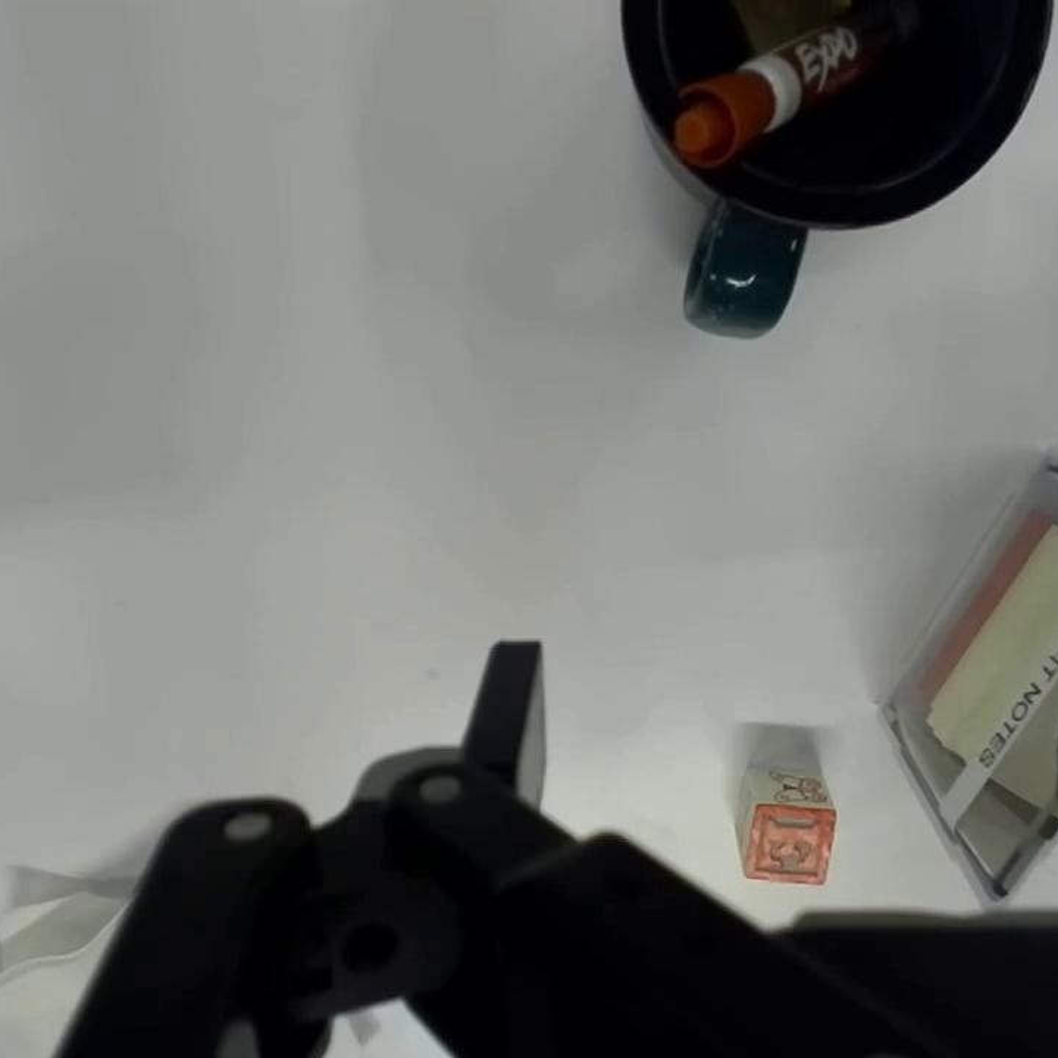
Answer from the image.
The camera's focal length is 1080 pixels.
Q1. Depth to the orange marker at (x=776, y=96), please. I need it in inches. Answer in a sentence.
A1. The estimated depth of the orange marker at (x=776, y=96) from the camera is 10.5 inches.

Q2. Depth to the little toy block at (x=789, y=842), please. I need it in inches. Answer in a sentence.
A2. The estimated depth of the little toy block at (x=789, y=842) from the camera is 15.2 inches.

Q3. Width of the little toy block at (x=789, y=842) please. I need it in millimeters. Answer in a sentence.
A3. The little toy block at (x=789, y=842) is approximately 34 millimeters in width.

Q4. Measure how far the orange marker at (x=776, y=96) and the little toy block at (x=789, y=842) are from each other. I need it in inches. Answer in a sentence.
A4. distance from the orange marker at (x=776, y=96) to the little toy block at (x=789, y=842) is roughly 9.8 inches

